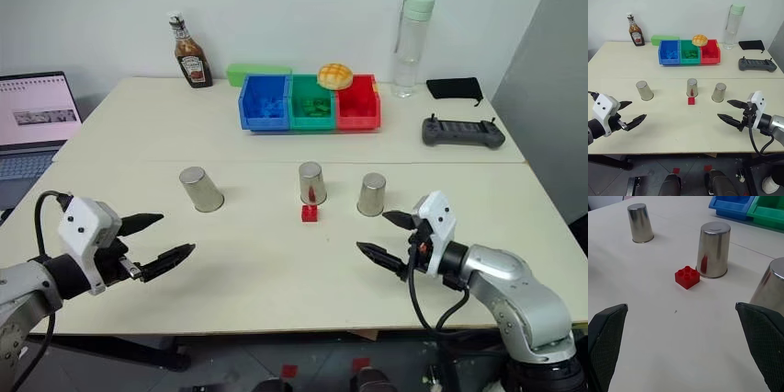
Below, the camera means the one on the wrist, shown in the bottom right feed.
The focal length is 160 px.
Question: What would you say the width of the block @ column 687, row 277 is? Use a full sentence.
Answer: The physical width of the block @ column 687, row 277 comes out to 40 mm.

